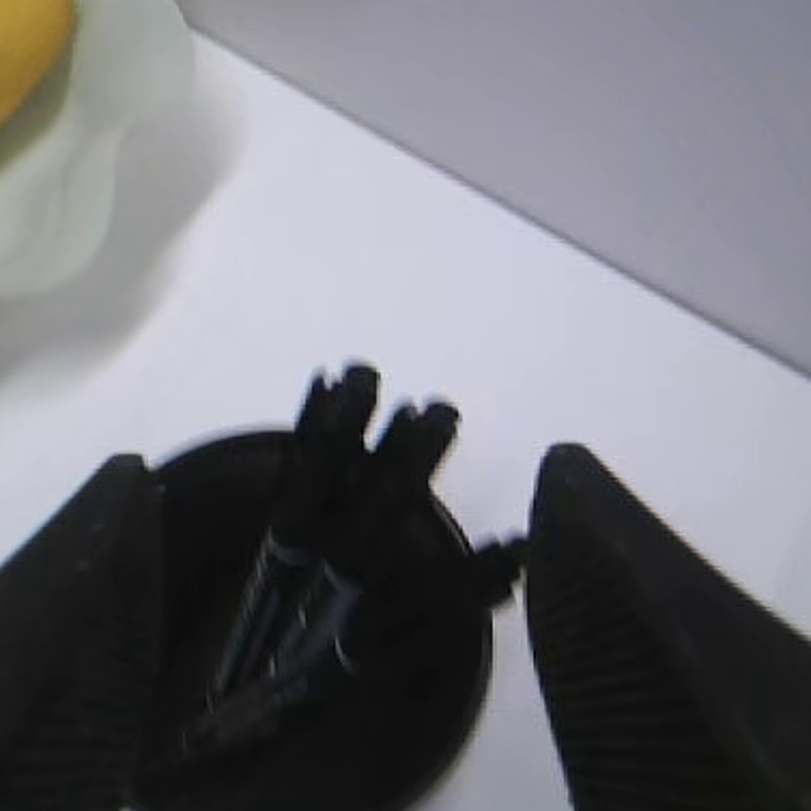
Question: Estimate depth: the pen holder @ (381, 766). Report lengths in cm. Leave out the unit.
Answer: 24

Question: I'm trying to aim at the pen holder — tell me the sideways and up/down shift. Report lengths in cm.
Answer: right 1; down 12

